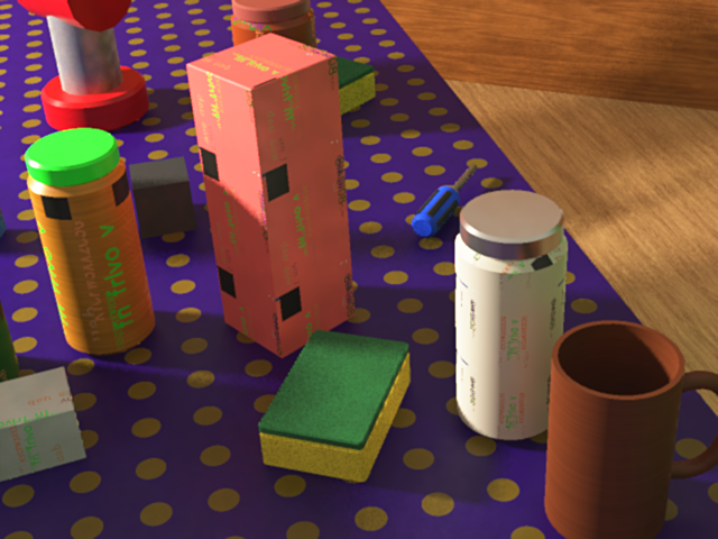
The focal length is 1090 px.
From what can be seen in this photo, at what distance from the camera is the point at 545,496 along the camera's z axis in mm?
625

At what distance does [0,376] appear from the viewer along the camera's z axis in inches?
28.87

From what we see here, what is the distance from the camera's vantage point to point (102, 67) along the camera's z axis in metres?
1.088

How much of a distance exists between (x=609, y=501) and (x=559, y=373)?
0.078m

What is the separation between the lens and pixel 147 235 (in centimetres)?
91.8

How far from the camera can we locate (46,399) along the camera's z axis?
0.677 metres

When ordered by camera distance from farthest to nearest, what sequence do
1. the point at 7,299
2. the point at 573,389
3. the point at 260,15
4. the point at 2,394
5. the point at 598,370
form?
the point at 260,15 > the point at 7,299 > the point at 2,394 > the point at 598,370 > the point at 573,389

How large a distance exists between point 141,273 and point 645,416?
14.85 inches

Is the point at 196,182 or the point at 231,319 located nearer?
the point at 231,319

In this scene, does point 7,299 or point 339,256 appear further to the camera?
point 7,299

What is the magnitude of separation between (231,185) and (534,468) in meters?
0.266

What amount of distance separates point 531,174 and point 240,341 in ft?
6.963

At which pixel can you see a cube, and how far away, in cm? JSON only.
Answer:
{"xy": [163, 197], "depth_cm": 90.3}

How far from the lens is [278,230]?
71.6 cm

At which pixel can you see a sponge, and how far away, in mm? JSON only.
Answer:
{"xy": [336, 405], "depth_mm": 668}

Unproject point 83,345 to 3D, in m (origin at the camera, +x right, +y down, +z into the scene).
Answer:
(-0.195, 0.054, 0.771)

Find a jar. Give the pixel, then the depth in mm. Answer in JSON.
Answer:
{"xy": [508, 311], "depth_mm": 621}

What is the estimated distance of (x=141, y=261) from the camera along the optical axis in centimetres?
76.8

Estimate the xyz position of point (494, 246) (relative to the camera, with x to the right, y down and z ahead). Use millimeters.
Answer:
(75, -13, 604)

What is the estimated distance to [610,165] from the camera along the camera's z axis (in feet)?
9.301
